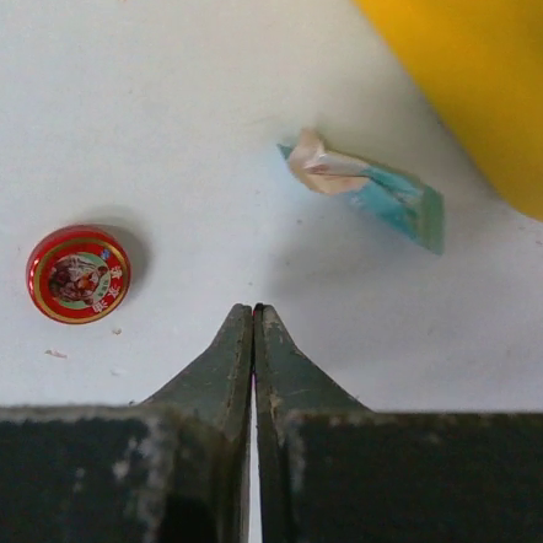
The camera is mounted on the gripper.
1. What is the vector from the point where the gripper's fingertips close together to the teal packet? Camera axes: x right, y down, z forward. Unit: centimeters.
(3.6, -3.8, 1.6)
